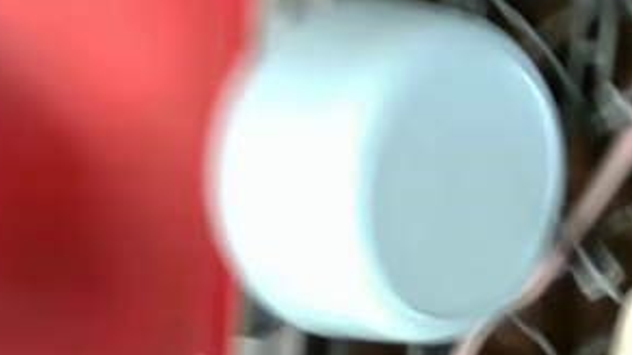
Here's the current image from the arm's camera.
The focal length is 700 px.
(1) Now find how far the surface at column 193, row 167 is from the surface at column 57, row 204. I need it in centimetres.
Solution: 7.7 centimeters.
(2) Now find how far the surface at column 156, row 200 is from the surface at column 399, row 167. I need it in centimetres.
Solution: 18.4 centimeters.
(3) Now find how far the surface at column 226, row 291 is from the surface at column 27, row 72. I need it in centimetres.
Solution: 14.7 centimeters.
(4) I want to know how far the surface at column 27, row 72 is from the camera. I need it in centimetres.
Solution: 36.2 centimeters.
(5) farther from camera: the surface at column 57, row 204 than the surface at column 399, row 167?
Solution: Yes.
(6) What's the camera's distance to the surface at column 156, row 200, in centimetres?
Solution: 34.5 centimeters.
